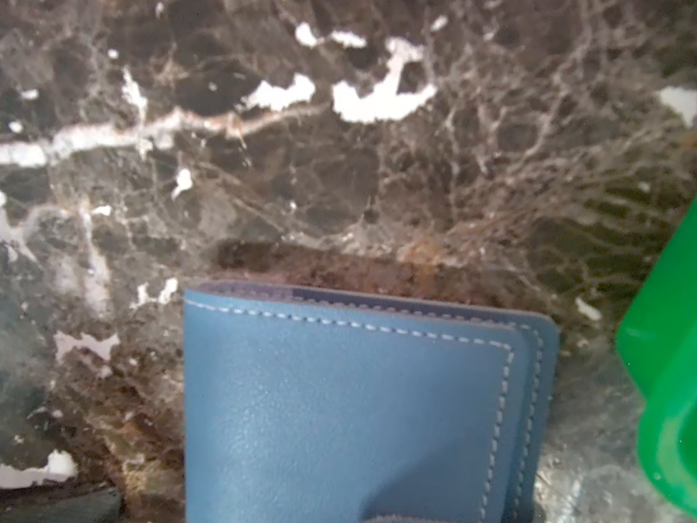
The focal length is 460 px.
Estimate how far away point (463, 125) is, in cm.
9.5
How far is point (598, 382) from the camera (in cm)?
10.1
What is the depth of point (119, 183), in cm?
11.0
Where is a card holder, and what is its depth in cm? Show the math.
Pixel: (338, 430)
Edge pixels: (186, 495), (533, 495)
Size in pixels = 533 − 186 = 347 px
True size ≈ 7.8 cm
Distance from the camera = focal length × true size / size in pixels = 460 × 7.8 / 347 = 10.3 cm
